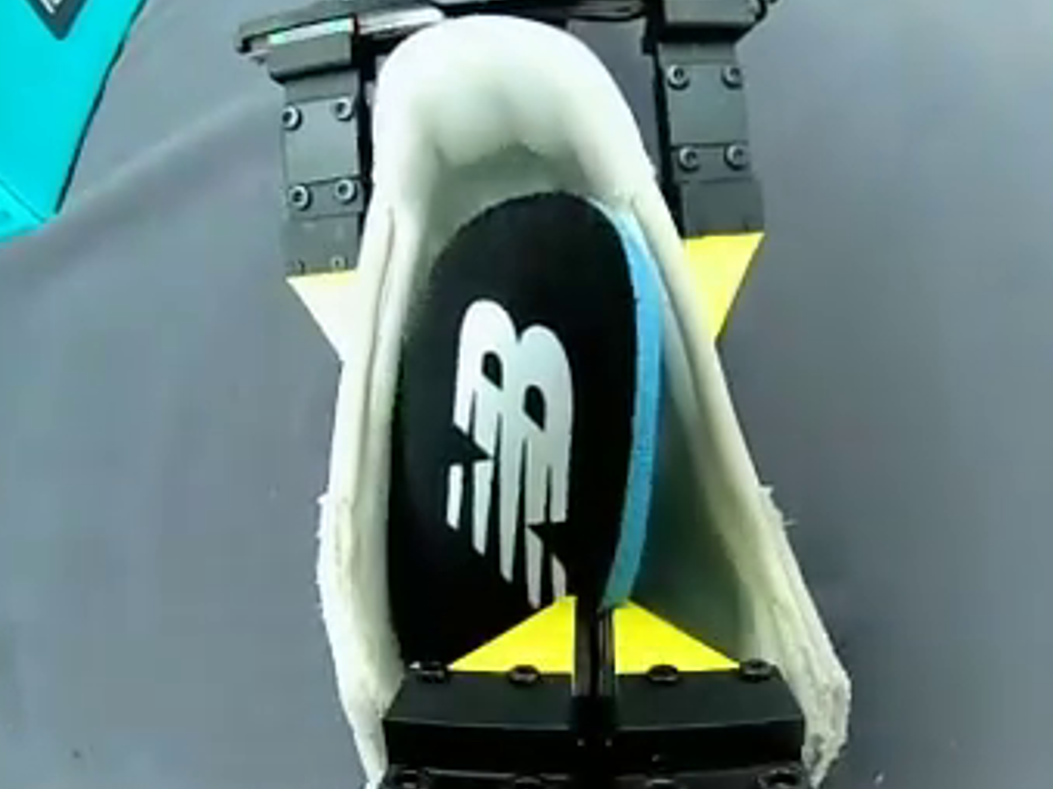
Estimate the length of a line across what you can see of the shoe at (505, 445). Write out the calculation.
Physical span ≈ 7.5 cm
Edge pixels: (325, 514), (720, 364)
Span in pixels = sqrt((720 - 325)^2 + (514 - 364)^2) = 423 px
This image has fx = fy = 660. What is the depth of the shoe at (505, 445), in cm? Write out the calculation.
Depth = focal length * physical span / span in pixels = 660 * 7.5 / 423 = 11.7 cm
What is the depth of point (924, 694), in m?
0.17
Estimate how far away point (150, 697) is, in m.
0.16
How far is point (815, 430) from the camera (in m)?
0.20
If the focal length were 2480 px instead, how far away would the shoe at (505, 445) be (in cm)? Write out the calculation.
Depth = focal length * physical span / span in pixels = 2480 * 7.5 / 423 = 44.0 cm
